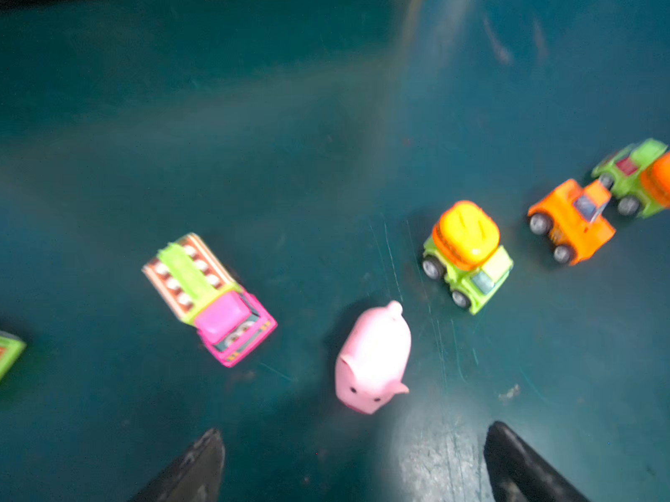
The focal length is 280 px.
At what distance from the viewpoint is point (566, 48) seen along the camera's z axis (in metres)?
0.266

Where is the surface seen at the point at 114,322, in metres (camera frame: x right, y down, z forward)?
(-0.107, 0.033, 0.142)

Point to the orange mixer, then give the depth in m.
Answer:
[467,256], 0.135 m

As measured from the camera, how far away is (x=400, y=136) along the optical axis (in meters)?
0.205

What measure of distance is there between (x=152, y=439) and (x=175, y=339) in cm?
4.1

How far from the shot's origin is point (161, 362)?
0.447 feet

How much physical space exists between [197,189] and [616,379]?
269mm

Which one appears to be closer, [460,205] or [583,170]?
[460,205]

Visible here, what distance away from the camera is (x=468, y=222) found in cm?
13.8

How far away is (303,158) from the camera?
0.190 m

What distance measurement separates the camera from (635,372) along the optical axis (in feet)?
0.501

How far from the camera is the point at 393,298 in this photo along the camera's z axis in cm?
15.8

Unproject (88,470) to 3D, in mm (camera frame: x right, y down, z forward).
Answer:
(-105, 87, 118)

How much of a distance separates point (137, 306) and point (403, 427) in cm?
14.5

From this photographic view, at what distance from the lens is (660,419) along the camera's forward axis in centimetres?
14.3

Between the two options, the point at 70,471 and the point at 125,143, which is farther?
the point at 125,143

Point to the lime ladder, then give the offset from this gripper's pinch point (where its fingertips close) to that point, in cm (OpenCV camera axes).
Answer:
(186, 270), offset (-6.6, -5.2, 3.2)

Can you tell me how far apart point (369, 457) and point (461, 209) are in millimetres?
122

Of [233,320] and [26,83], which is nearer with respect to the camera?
[233,320]
